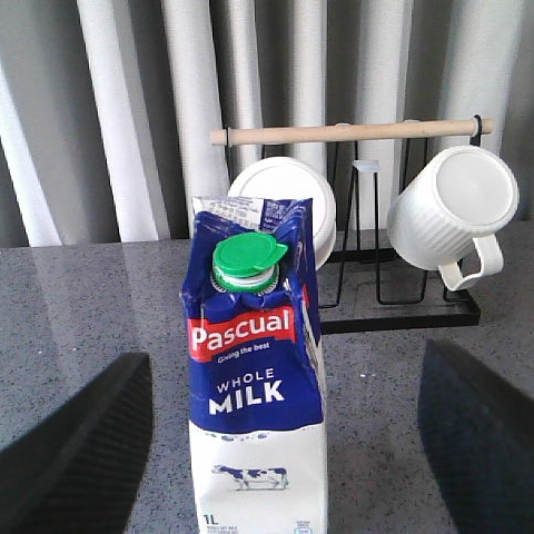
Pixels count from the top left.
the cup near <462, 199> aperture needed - 11 cm.
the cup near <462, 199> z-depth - 42 cm.
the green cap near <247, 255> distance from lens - 25 cm.
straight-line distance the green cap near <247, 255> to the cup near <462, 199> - 23 cm.
